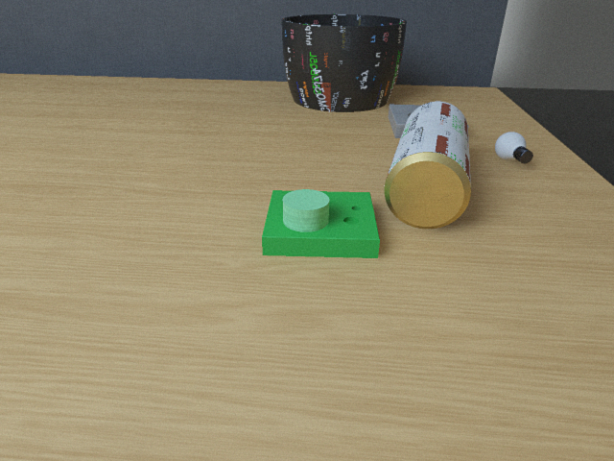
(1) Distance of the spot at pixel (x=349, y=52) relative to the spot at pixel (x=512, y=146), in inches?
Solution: about 8.1 in
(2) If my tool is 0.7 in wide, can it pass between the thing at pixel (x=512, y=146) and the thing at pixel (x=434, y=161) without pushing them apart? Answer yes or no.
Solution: yes
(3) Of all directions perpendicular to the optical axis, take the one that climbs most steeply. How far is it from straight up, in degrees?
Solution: about 30 deg
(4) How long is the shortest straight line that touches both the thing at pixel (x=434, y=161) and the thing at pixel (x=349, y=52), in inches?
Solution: about 5.5 in
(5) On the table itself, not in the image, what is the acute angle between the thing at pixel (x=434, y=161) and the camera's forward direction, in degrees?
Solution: about 16 deg
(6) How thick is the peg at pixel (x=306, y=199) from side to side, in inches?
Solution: about 1.1 in
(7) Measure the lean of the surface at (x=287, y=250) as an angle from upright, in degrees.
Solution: about 0 deg
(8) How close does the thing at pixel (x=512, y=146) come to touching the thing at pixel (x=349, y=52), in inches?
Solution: about 6.7 in
